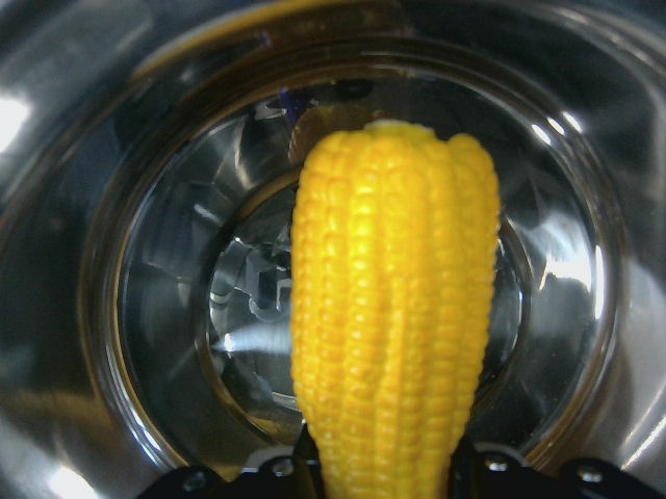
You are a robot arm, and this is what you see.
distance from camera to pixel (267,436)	20.0cm
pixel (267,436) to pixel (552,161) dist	15.3cm
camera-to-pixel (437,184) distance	11.1cm
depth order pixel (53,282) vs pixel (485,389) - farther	pixel (485,389)
